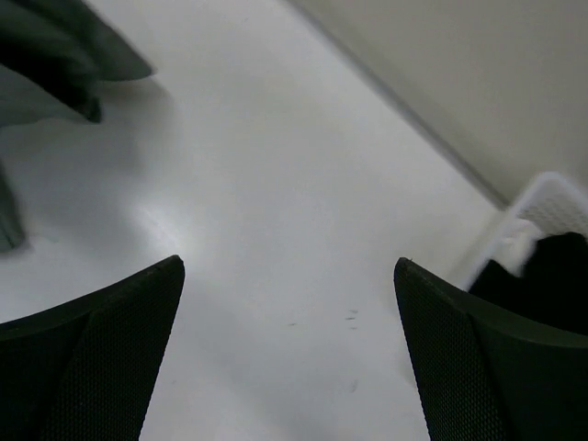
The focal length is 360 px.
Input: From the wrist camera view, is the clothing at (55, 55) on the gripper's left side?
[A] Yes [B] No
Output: [A] Yes
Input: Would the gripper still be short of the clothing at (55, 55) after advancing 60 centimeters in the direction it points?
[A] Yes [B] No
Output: [B] No
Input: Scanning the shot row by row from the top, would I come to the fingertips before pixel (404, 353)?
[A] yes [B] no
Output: [A] yes
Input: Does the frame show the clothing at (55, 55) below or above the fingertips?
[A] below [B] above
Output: [B] above
